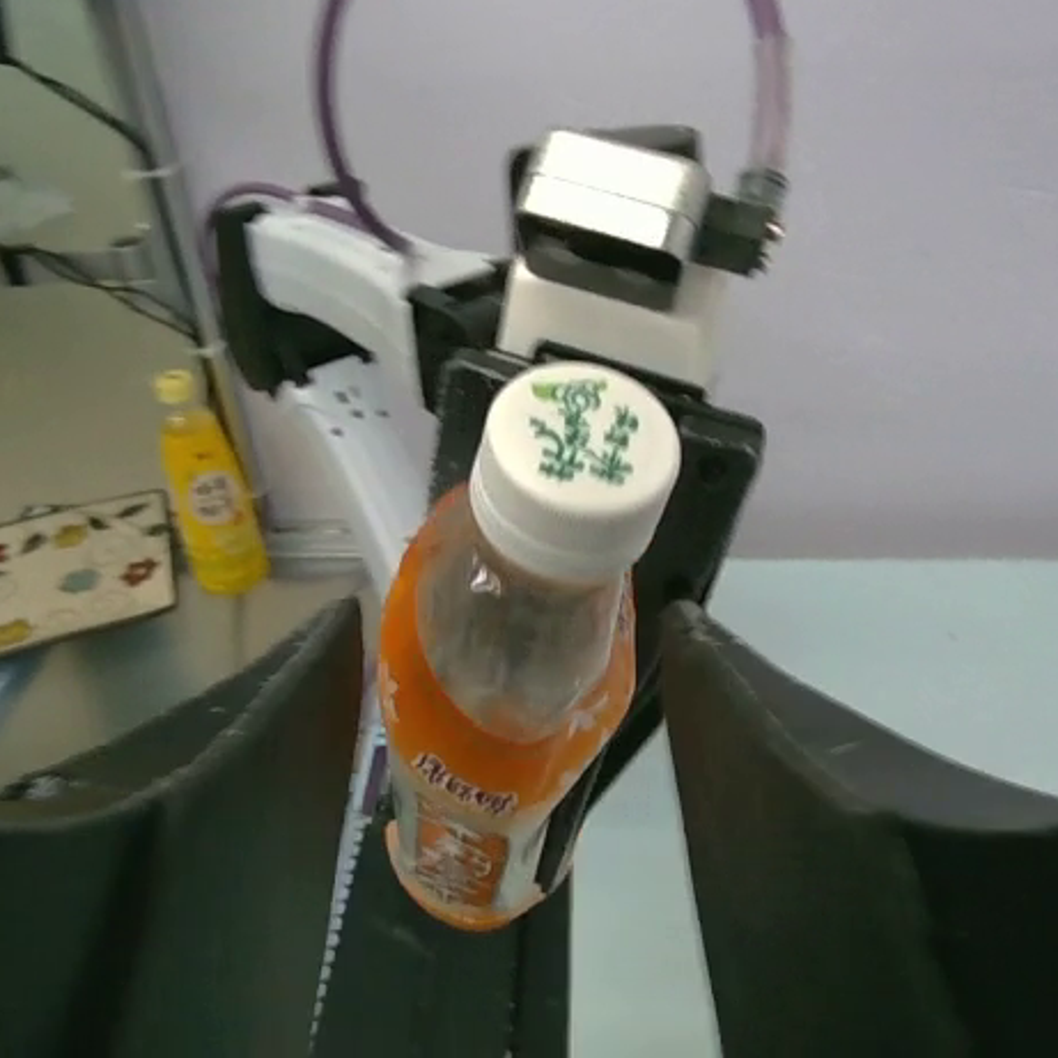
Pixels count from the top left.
Query: Suppose someone mistakenly exchanged the positions of the yellow bottle near [207, 480] and the cap near [577, 469]. Would the cap near [577, 469] end up on the left or right of the yellow bottle near [207, 480] from this camera's view?
Result: left
Query: Would the yellow bottle near [207, 480] be on the right or left hand side of a person looking over the camera's shoulder?
Result: left
